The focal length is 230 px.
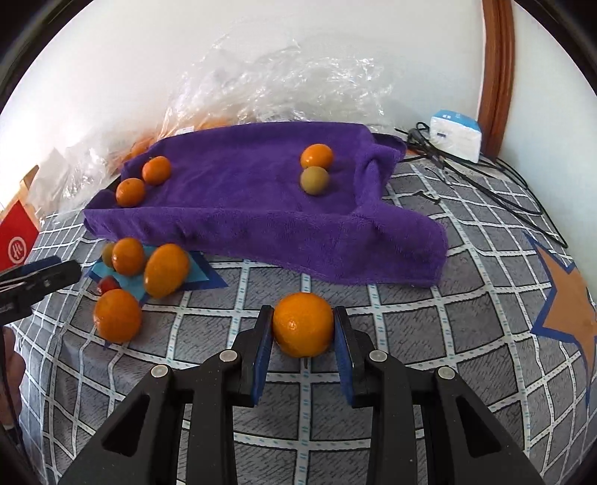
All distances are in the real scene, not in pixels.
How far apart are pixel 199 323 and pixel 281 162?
0.20 meters

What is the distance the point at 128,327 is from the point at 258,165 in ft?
0.71

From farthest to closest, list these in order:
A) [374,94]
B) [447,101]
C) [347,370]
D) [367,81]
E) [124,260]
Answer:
[447,101], [374,94], [367,81], [124,260], [347,370]

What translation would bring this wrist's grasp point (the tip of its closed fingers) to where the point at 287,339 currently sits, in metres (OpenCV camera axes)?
(-0.008, 0.002, -0.030)

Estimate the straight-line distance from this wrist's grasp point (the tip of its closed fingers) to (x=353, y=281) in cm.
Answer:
3.9

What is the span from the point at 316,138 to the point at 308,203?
5.22 inches

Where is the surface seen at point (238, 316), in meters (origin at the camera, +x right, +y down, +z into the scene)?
(-0.040, 0.039, 0.134)

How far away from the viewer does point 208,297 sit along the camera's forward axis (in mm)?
145

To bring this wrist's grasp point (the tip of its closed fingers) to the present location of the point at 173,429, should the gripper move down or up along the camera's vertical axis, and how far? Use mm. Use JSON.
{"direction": "down", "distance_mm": 17}

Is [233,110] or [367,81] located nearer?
[367,81]

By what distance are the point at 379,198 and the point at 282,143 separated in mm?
191

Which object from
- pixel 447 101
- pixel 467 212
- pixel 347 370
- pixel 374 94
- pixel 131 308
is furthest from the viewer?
pixel 447 101

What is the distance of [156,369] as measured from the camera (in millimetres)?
61

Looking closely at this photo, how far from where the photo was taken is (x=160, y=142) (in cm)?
29.7

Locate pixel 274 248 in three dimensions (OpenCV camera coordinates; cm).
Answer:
(-1.9, -0.4, 15.0)

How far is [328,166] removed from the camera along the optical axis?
0.734 ft

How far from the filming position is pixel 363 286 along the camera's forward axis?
0.469 feet

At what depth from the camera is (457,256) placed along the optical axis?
0.14 meters

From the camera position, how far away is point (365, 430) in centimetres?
8.6

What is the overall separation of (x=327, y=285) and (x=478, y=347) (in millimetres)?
107

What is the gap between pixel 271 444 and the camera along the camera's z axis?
8.3 cm

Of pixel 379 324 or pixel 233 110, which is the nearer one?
pixel 379 324

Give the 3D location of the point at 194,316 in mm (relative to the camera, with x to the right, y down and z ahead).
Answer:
(-72, 41, 134)

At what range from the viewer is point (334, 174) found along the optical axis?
0.23m

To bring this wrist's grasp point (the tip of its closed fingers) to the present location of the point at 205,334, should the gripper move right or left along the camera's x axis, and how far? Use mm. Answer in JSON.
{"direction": "left", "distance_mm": 61}

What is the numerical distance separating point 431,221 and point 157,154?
1.254 ft

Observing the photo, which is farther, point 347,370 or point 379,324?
point 379,324
